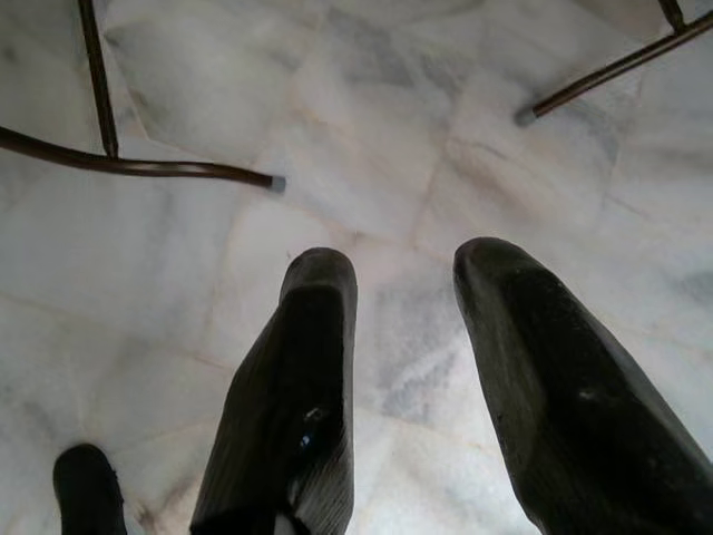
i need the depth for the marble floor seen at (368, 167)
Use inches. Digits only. 29.5
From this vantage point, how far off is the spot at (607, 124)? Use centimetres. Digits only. 81.5
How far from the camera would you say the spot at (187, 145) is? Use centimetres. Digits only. 74.3
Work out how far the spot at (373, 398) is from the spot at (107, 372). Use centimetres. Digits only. 38.2
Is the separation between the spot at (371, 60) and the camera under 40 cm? No
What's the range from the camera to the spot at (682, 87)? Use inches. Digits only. 33.3
